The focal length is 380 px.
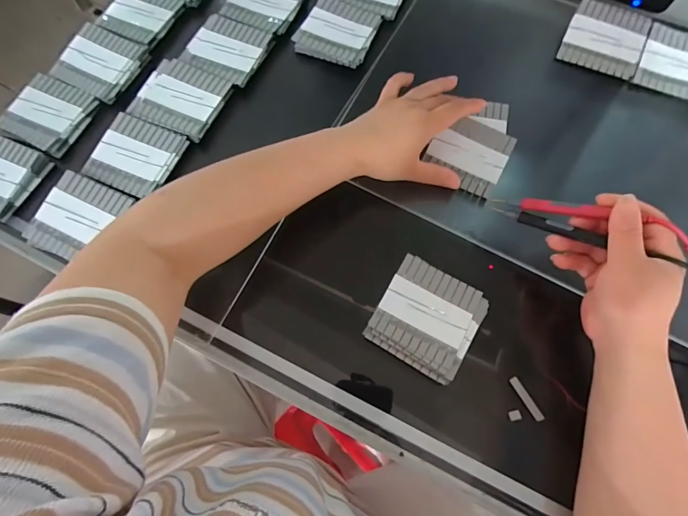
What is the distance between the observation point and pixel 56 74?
412 mm

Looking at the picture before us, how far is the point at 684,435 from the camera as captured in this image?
0.257 meters

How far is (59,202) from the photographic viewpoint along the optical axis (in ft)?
1.183

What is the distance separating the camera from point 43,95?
1.316ft

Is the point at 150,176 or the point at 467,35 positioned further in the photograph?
the point at 467,35

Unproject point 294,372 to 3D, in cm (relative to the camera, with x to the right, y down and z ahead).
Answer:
(-4.3, 10.1, 33.3)

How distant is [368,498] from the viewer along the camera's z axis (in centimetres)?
45.7

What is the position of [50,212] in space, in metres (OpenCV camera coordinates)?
(-0.278, -0.043, 0.358)

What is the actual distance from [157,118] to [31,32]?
112.5 cm

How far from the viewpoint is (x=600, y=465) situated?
0.270m

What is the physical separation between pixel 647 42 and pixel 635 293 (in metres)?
0.317

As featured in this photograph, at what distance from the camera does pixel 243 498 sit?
0.698 feet

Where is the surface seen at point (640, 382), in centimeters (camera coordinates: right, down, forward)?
(20.5, 8.6, 26.2)

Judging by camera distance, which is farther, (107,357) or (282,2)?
(282,2)

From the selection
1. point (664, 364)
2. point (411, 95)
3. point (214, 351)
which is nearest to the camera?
point (664, 364)

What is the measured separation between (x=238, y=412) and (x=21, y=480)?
401mm

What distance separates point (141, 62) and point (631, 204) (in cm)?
49.0

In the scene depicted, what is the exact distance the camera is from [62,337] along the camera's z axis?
18.5cm

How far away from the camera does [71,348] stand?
7.28 inches

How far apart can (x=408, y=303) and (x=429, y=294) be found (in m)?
0.020

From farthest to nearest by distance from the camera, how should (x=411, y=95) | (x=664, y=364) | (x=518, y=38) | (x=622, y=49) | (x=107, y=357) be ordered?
1. (x=518, y=38)
2. (x=622, y=49)
3. (x=411, y=95)
4. (x=664, y=364)
5. (x=107, y=357)

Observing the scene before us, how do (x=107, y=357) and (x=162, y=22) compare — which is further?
(x=162, y=22)

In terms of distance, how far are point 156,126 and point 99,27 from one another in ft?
0.499
